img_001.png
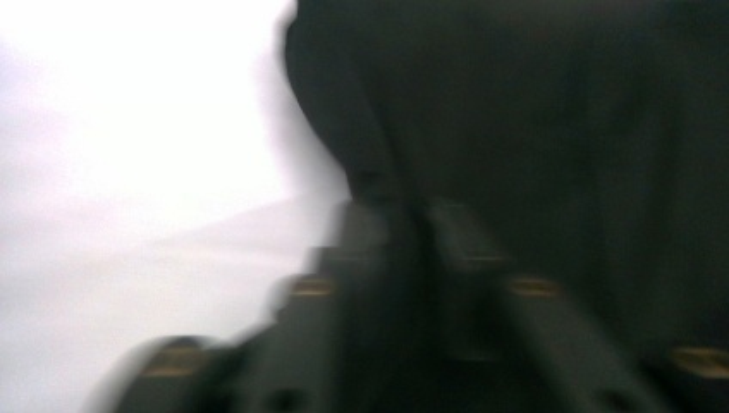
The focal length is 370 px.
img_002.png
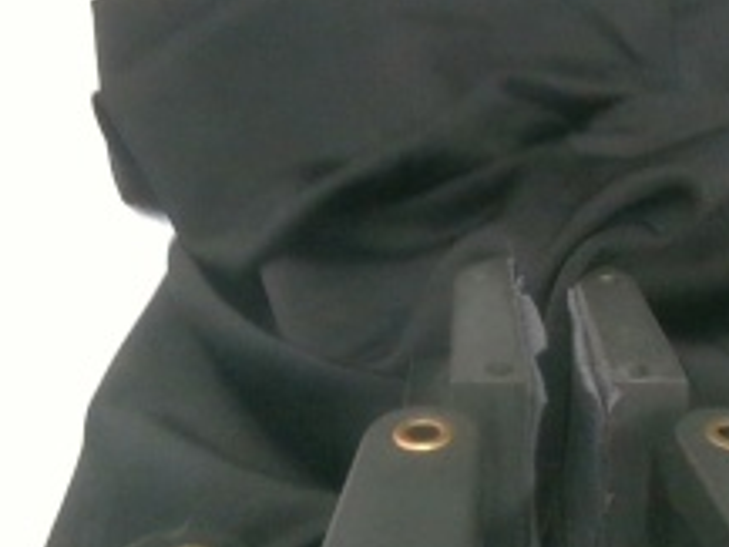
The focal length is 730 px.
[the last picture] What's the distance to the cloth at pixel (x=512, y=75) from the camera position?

around 205 mm

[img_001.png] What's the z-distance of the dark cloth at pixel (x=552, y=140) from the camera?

around 121 mm

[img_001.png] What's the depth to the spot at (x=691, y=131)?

around 142 mm

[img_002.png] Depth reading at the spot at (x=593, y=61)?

around 208 mm

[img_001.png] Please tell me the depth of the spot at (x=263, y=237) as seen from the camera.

around 107 mm

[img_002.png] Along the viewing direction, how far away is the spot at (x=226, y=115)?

around 214 mm

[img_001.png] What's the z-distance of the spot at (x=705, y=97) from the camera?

around 153 mm

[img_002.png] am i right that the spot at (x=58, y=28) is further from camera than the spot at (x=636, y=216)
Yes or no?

yes

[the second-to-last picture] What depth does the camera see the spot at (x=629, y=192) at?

around 121 mm

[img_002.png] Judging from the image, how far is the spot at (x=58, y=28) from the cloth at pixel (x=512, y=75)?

around 173 mm

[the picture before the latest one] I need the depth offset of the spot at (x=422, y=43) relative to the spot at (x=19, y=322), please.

around 28 mm

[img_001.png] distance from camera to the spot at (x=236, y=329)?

around 98 mm

